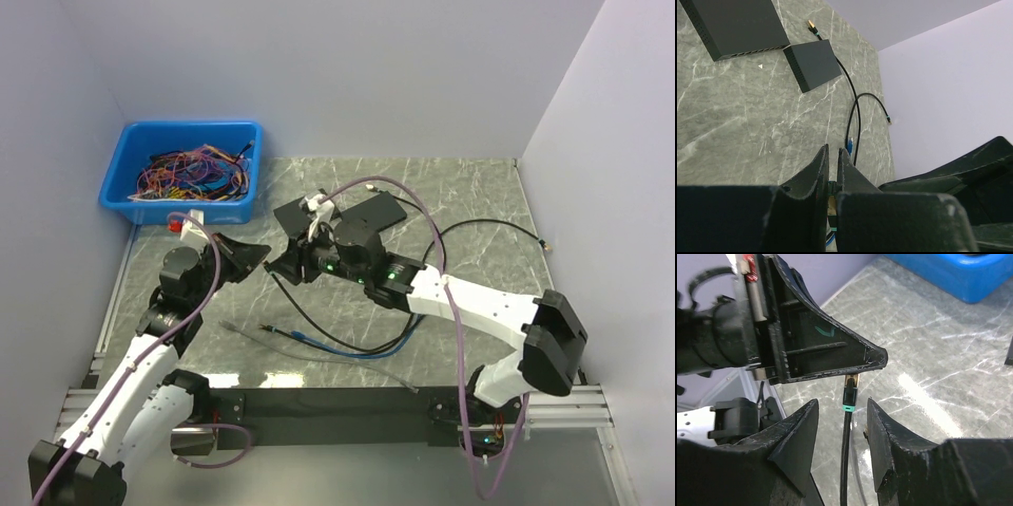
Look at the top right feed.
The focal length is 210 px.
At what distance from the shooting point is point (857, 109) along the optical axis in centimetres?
64.9

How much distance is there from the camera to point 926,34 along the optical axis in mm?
838

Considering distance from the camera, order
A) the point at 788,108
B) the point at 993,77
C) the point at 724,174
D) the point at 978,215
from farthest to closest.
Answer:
the point at 993,77 > the point at 788,108 > the point at 724,174 > the point at 978,215

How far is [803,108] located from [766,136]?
0.390ft

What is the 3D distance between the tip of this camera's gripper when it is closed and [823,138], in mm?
345

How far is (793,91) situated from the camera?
43.7cm

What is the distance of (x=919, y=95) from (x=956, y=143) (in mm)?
235

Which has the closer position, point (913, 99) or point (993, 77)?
point (993, 77)

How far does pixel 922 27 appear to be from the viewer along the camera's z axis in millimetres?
810

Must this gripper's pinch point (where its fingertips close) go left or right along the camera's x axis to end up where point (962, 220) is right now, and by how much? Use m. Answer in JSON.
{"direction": "right", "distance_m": 0.025}

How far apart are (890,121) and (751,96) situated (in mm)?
635

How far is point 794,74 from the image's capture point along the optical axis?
44.7cm

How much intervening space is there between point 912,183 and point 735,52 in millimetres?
313

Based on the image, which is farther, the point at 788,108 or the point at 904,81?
the point at 904,81

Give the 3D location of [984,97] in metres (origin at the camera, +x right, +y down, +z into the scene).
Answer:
(0.490, -0.104, 0.708)

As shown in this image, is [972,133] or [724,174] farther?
[972,133]

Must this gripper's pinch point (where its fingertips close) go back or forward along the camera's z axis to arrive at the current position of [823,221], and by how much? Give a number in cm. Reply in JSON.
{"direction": "back", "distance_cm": 8.3}

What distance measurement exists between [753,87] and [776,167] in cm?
14.7

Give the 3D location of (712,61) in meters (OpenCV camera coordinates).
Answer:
(-0.199, -0.100, 0.306)

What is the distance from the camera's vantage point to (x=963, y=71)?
2.463 feet

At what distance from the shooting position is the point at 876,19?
0.73 m

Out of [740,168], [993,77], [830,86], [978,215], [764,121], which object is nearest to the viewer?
[978,215]

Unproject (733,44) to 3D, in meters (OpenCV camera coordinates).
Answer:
(-0.170, -0.128, 0.315)

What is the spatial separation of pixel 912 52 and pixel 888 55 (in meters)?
0.10

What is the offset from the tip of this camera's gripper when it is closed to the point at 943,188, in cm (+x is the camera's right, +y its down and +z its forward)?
(8.9, 3.4, 2.3)

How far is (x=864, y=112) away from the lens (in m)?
0.71

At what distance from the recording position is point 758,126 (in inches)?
13.89
